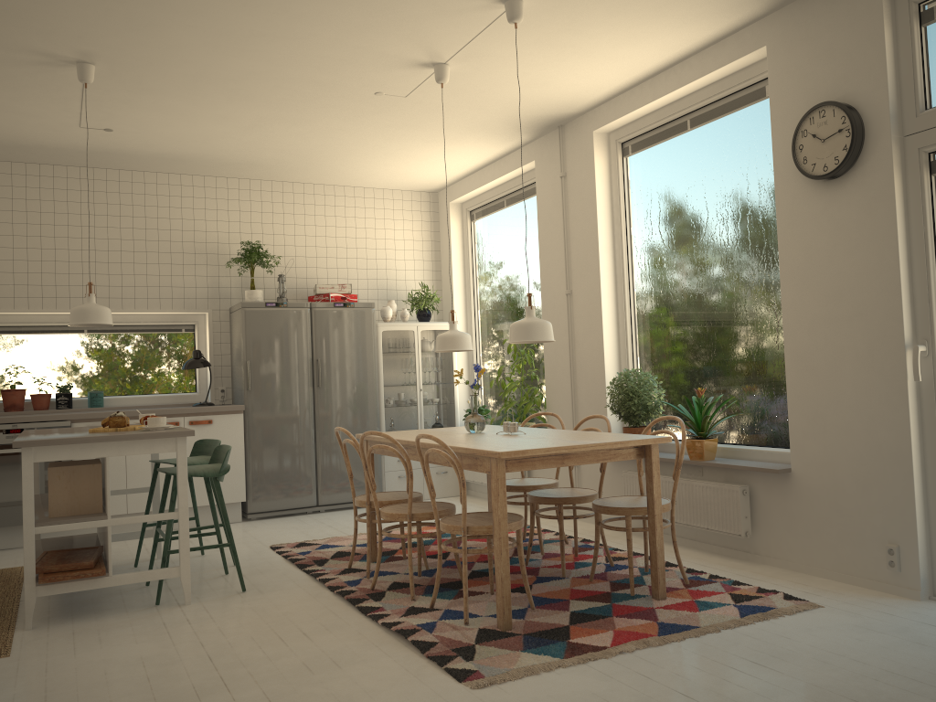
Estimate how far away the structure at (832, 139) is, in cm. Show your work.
Endpoints: (828, 100), (828, 179)
True span ~ 37.9 cm
Apparent span = 179 - 100 = 79 px
Focal length ~ 810 px
Distance = focal length * true span / apparent span = 810 * 37.9 / 79 = 388.6 cm
